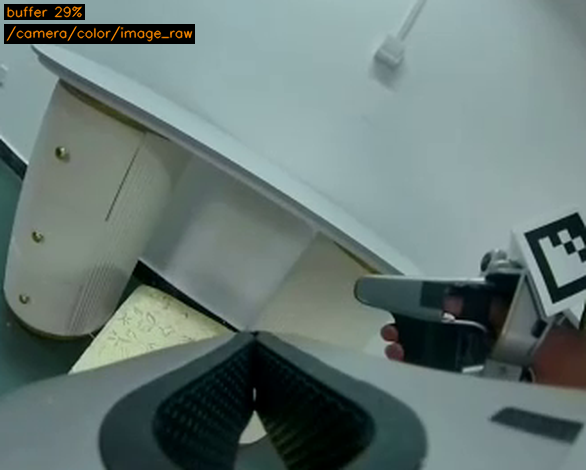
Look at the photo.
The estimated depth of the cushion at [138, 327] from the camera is 16.9 inches.
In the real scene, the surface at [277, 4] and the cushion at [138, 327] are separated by 44.7 inches, point to point.
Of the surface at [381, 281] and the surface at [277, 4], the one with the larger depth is the surface at [277, 4].
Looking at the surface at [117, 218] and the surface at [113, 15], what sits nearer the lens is the surface at [117, 218].
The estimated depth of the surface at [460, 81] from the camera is 34.8 inches.
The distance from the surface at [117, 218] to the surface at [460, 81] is 49.4 inches.
